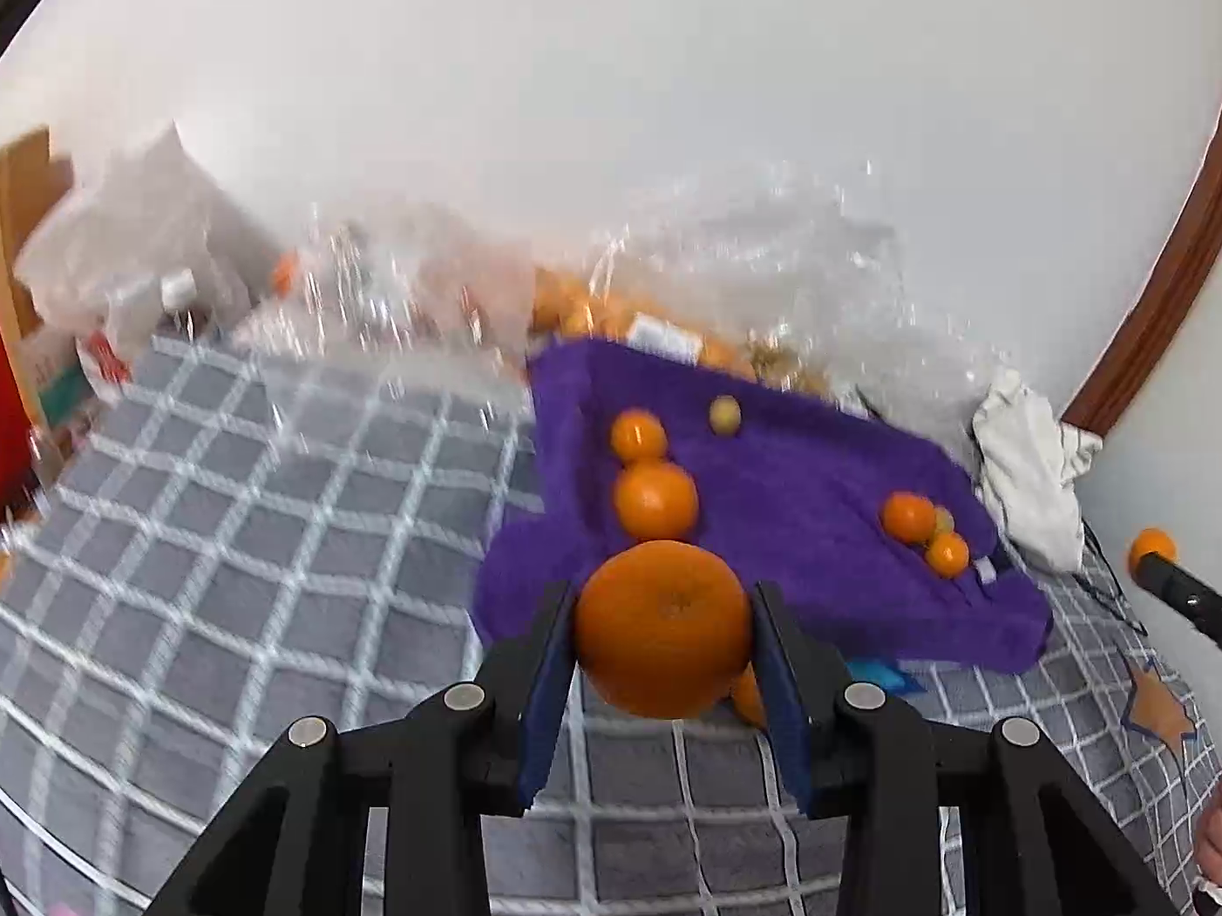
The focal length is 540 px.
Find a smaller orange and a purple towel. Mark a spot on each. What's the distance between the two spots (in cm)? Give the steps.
Smaller orange: at (639, 437), depth ≈ 30.2 cm
Purple towel: at (794, 492), depth ≈ 36.1 cm
Gap in the image plane ≈ 10.9 cm
Depth gap = 36.1 − 30.2 = 5.9 cm
Distance = √(gap in the image plane² + depth gap²) = √(10.9² + 5.9²) = 12.4 cm
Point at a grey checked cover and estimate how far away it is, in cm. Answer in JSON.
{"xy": [213, 583], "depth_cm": 16.1}
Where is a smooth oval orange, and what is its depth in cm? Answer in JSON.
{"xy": [663, 622], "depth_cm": 10.1}
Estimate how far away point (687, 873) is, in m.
0.151
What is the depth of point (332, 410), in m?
0.257
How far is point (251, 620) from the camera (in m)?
0.161
